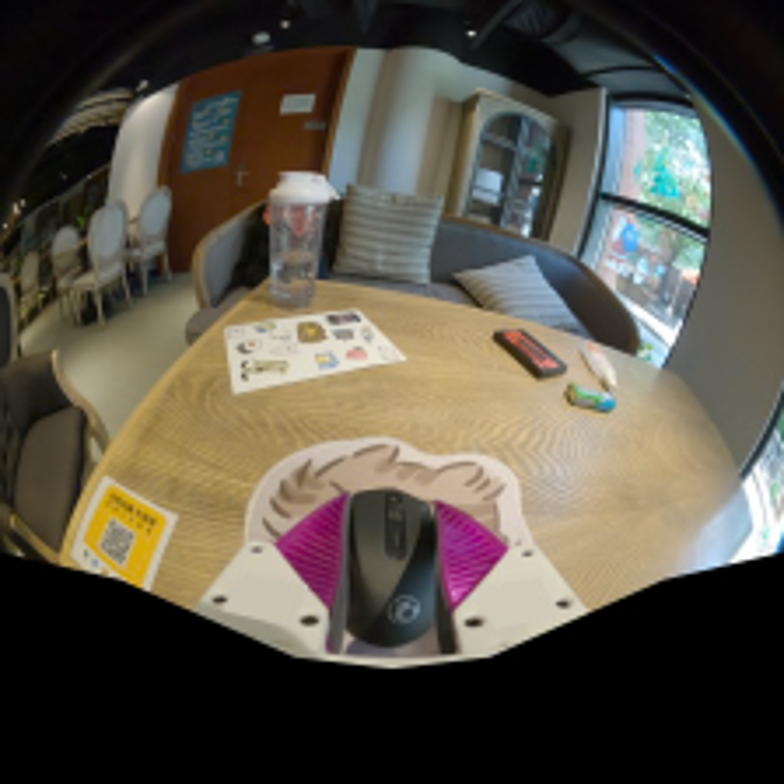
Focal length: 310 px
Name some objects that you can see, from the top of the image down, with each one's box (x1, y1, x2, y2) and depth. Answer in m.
1. wooden display cabinet: [444, 91, 567, 238]; 1.738 m
2. clear plastic bottle: [270, 172, 336, 308]; 0.355 m
3. striped pillow: [332, 186, 444, 284]; 1.197 m
4. gray sofa: [186, 206, 640, 354]; 1.279 m
5. striped pillow: [455, 256, 584, 332]; 1.197 m
6. white sticker sheet: [224, 312, 406, 396]; 0.386 m
7. white marker: [581, 343, 616, 392]; 0.466 m

